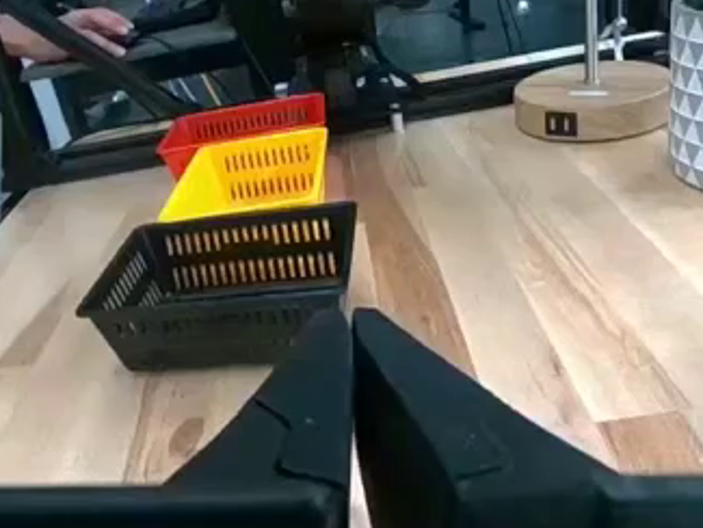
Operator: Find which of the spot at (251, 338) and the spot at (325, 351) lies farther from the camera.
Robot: The spot at (251, 338)
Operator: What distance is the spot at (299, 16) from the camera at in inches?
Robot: 26.7 inches
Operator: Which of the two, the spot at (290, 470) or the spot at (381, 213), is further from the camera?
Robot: The spot at (381, 213)
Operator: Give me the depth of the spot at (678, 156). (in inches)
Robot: 21.3 inches
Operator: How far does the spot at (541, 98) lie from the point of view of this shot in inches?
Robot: 26.0 inches
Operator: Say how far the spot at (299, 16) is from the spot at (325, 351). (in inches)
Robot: 25.4 inches
